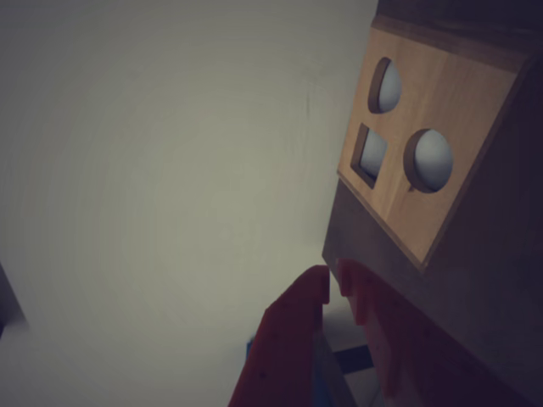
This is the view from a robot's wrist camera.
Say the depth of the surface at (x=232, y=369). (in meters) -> 1.239 m
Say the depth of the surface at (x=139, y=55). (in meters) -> 1.034 m
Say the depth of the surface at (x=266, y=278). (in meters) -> 1.194 m
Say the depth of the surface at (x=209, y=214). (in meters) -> 1.137 m
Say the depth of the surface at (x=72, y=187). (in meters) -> 1.071 m
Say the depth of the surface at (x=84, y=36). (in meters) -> 1.010 m
